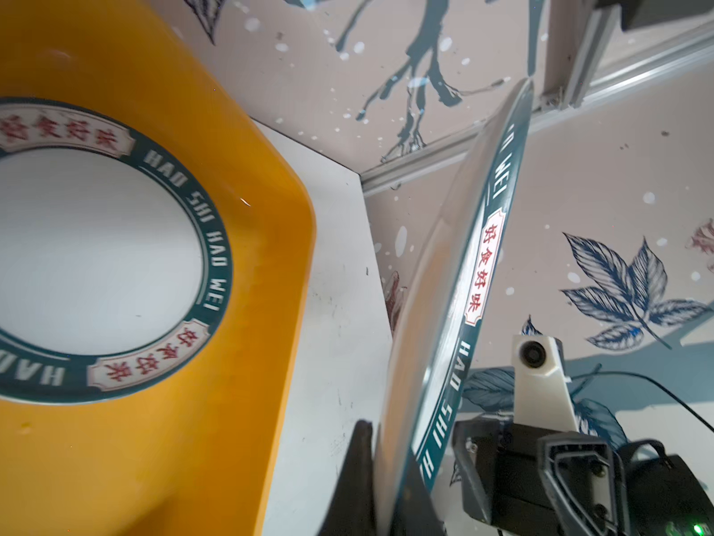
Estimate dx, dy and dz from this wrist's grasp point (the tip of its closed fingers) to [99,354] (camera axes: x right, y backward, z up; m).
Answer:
(-0.165, -0.105, -0.001)

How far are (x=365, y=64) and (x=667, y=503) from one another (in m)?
0.49

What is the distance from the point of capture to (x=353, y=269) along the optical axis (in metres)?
0.55

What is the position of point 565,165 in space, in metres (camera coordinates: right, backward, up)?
(0.381, -0.517, 0.173)

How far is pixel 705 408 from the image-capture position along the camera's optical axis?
428mm

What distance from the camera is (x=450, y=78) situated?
43.4 centimetres

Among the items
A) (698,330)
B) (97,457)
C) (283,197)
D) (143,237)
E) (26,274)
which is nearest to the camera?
(26,274)

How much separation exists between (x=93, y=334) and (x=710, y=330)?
738mm

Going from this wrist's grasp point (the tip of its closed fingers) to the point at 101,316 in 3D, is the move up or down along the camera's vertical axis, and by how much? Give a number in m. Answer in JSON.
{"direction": "up", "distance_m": 0.020}

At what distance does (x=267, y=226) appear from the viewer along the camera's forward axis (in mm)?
350

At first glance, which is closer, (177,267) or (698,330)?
(177,267)

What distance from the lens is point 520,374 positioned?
0.26m

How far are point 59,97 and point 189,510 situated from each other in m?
0.28

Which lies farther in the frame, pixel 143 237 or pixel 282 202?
pixel 282 202

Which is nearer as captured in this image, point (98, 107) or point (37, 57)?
point (37, 57)

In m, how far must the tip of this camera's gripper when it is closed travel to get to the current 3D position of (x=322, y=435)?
0.33

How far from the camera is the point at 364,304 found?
554mm

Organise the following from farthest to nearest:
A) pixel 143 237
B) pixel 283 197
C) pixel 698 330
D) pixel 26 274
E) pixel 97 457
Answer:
pixel 698 330, pixel 283 197, pixel 143 237, pixel 97 457, pixel 26 274

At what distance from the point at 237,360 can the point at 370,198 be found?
517 mm

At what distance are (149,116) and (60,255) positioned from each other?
0.433ft

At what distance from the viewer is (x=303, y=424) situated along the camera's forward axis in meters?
0.36

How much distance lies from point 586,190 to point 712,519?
17.73 inches

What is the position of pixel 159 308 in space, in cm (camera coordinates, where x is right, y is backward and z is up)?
(-14.6, -23.6, -2.8)

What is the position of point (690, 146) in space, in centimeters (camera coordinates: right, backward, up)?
(52.4, -43.2, 17.8)

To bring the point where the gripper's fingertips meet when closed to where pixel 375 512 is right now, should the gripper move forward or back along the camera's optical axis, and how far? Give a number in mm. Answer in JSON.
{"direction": "back", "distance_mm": 30}

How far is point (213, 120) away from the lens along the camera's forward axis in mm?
277

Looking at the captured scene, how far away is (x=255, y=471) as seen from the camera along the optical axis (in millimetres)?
227
